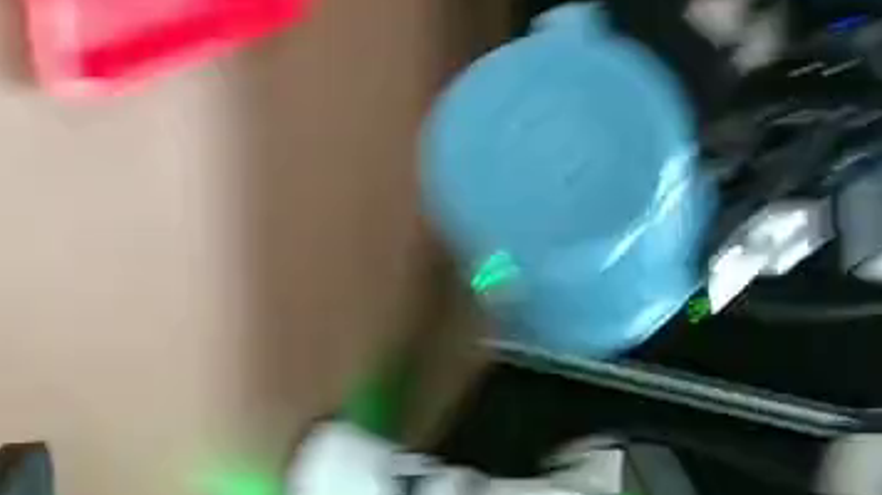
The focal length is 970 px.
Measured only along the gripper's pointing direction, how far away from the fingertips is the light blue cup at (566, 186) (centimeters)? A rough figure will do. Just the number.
17
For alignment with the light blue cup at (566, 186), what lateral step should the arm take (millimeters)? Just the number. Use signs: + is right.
62
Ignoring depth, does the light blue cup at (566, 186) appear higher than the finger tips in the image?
yes
